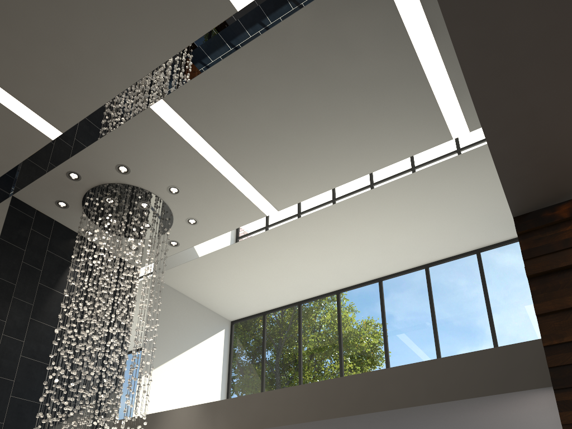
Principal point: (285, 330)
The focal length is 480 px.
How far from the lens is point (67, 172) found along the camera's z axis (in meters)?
6.43

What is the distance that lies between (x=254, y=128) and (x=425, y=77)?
6.46 feet

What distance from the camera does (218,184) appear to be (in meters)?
6.63

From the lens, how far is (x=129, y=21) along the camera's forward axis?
15.0 ft

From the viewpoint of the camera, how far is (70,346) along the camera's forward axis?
7108 mm

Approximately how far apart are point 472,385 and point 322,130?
11.2 feet

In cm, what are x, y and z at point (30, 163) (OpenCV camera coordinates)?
(-334, -217, 629)

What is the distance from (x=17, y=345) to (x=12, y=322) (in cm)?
31

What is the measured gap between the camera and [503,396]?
491 centimetres

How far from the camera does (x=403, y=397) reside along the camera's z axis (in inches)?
212

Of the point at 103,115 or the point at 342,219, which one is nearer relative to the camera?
the point at 103,115

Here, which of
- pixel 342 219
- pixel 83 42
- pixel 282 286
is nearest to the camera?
pixel 83 42

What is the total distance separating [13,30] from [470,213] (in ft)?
19.8

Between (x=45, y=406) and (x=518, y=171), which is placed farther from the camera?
(x=45, y=406)

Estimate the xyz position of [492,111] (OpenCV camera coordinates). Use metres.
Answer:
(0.74, -0.78, 1.72)

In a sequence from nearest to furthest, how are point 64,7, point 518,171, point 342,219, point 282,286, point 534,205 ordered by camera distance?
1. point 518,171
2. point 534,205
3. point 64,7
4. point 342,219
5. point 282,286

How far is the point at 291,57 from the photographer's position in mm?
4907

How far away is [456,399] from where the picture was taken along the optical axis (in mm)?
5046

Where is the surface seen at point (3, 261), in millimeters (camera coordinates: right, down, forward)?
(-3827, -936, 6528)

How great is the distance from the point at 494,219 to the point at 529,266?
5.76 m

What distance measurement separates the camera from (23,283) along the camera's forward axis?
22.0 ft

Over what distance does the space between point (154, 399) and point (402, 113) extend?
19.1ft

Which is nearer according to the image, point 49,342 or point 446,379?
point 446,379
